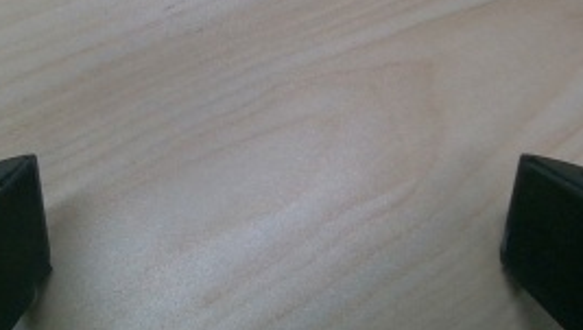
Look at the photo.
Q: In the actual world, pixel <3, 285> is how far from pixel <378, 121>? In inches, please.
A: That's roughly 4.7 inches.
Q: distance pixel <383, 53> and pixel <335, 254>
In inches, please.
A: Close to 3.0 inches.
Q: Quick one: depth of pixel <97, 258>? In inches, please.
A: Estimated at 5.0 inches.
